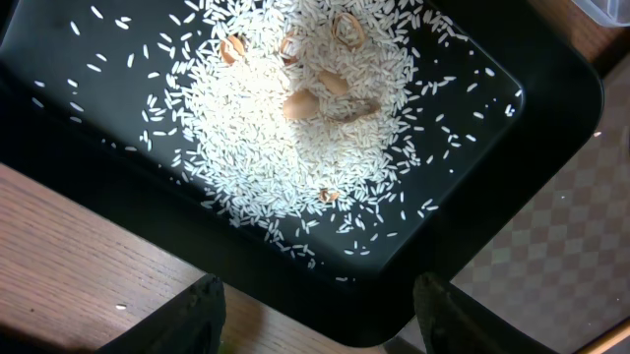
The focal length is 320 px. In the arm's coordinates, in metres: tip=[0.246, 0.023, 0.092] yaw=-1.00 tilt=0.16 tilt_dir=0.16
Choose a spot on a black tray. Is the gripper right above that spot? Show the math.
Black tray: at (110, 178)
Going straight down, the gripper lands at: (305, 183)
Offset right in the image ~ -0.104 m
Offset up in the image ~ 0.007 m
Image right, in the arm's axes = (cos(yaw), sin(yaw)) = (cos(-1.00), sin(-1.00)) = (0.540, -0.841)
Image up, in the arm's axes = (-sin(yaw), cos(yaw)) = (0.841, 0.540)
Move = offset right * image right + offset up * image up = -0.104 * (0.540, -0.841) + 0.007 * (0.841, 0.540) = (-0.050, 0.091) m
Target = tip + move = (0.246, 0.023) + (-0.050, 0.091) = (0.196, 0.114) m
Length of the move = sqrt((-0.050)**2 + 0.091**2) = 0.104 m
Lined up (within 0.02 m)? 0.104 >= 0.02, so no
